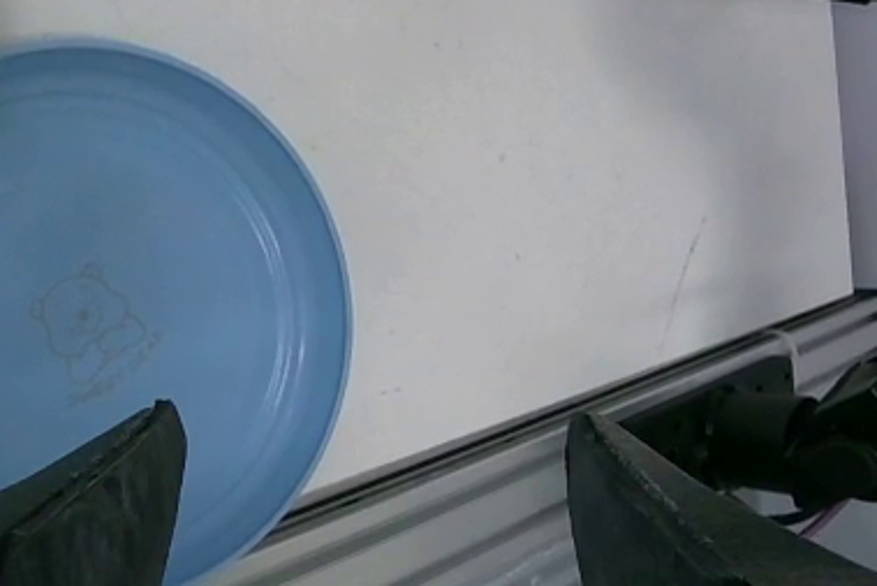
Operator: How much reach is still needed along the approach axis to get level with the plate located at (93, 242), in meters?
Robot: It's 0.152 meters.
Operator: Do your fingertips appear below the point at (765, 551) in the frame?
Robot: No.
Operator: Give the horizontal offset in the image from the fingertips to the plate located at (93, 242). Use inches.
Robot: I'd say 4.4 inches left.
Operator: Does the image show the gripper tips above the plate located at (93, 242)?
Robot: No.
